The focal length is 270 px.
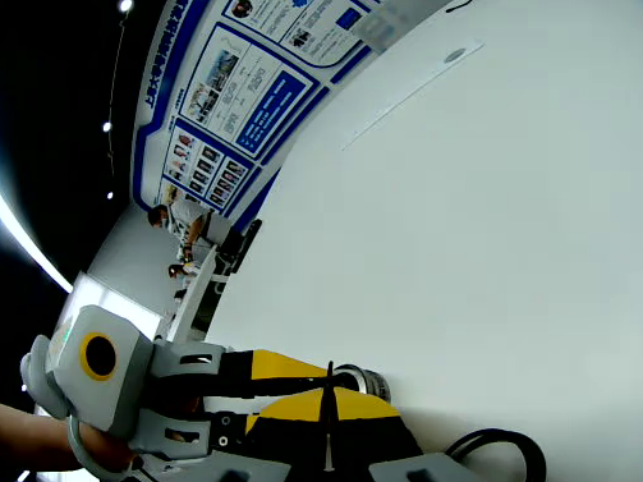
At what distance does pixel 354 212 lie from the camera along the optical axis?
28.0 centimetres

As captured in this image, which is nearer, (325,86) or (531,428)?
(531,428)

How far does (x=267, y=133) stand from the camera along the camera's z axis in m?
2.493

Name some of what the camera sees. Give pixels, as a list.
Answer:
- loose black ring (500,460)

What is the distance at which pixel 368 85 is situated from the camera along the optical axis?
60.5cm

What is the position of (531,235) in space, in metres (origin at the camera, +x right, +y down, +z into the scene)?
(0.103, -0.005, 0.105)

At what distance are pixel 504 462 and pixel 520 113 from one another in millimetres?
214

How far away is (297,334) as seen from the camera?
9.61 inches

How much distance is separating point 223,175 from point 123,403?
10.852ft

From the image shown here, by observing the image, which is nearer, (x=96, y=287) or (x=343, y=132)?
(x=343, y=132)

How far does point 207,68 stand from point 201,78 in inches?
5.64

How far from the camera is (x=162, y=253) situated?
158.00 inches

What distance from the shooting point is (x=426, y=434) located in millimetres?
94

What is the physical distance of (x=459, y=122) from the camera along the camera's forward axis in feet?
0.675

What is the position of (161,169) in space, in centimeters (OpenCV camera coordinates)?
(-220.7, -102.9, 319.8)

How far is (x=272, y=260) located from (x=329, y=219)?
0.483 ft

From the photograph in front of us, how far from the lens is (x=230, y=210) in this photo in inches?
142.73

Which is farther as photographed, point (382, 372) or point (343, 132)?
point (343, 132)
